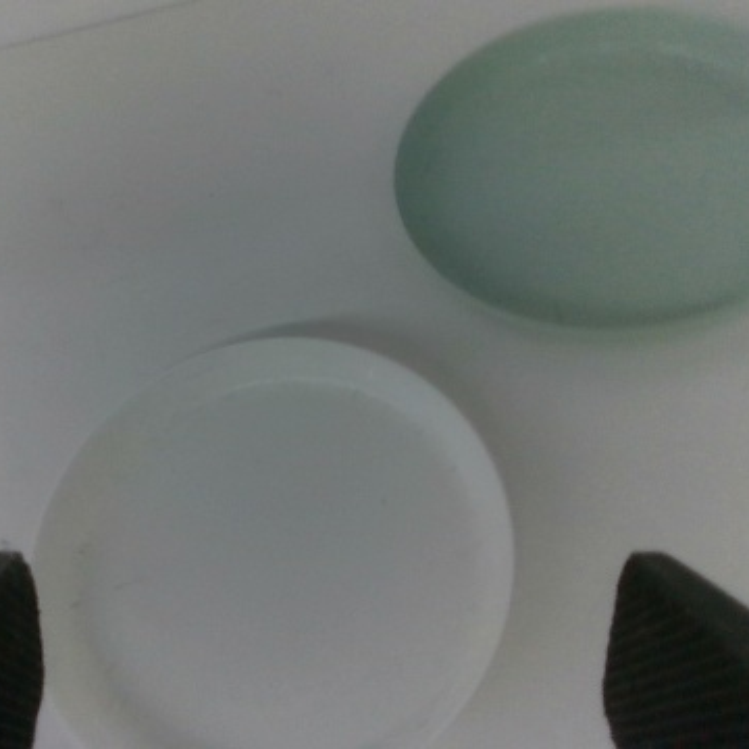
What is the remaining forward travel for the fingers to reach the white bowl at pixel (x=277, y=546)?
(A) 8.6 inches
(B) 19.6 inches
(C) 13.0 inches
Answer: A
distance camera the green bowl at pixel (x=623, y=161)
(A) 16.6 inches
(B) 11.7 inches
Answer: A
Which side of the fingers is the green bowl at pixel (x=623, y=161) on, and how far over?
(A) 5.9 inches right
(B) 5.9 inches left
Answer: A
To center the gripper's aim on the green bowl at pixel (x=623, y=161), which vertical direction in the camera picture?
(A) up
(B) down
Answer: A
